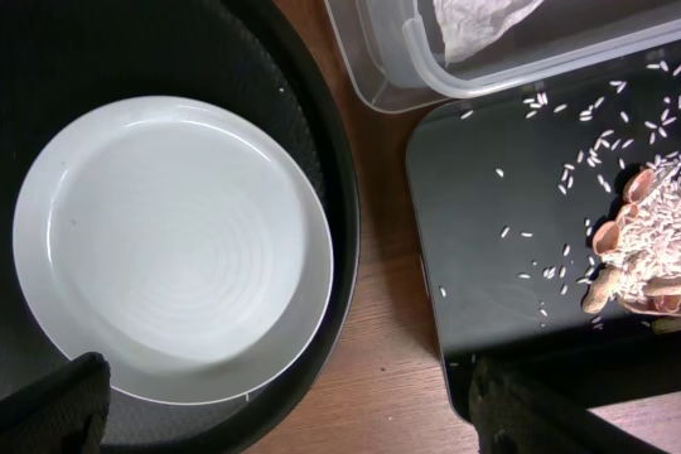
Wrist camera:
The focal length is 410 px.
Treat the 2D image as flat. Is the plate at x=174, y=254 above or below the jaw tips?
Above.
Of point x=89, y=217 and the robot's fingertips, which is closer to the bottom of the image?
The robot's fingertips.
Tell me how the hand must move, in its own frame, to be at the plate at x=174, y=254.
7.1 cm left, 5.0 cm down, 15.2 cm forward.
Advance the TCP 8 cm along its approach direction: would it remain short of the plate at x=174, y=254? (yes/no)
Yes.
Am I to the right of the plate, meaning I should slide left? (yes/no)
Yes.
